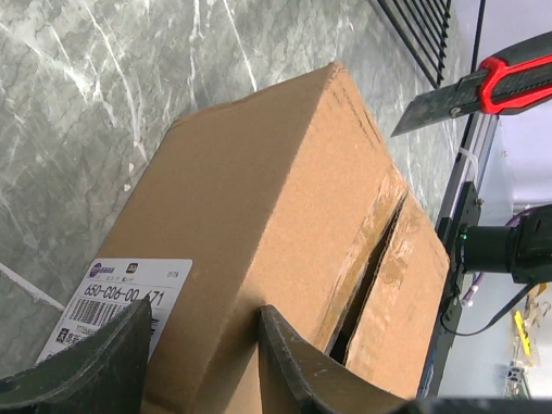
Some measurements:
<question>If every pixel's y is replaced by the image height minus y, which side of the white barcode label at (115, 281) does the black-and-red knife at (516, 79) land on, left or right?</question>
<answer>right</answer>
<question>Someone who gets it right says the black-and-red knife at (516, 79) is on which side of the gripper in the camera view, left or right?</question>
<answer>right</answer>
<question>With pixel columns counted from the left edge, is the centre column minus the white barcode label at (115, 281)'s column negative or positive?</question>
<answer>positive</answer>
